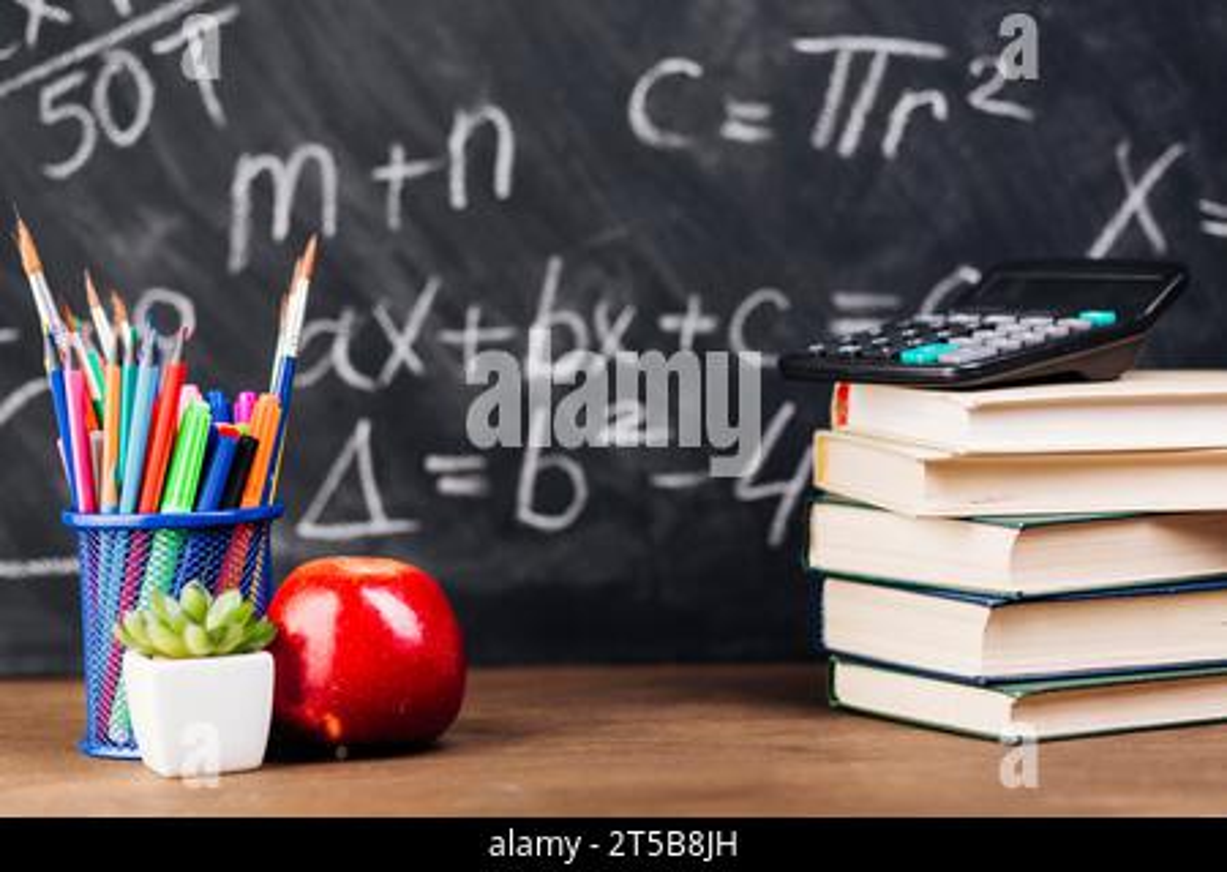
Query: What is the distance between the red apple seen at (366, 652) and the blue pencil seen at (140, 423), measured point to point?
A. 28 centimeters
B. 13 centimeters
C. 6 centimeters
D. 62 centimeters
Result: B
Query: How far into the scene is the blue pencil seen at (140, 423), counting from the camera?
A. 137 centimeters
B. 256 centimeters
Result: A
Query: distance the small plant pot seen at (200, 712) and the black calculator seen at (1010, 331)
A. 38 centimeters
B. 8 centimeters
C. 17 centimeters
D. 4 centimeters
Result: A
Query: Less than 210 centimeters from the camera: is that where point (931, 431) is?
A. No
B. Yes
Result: B
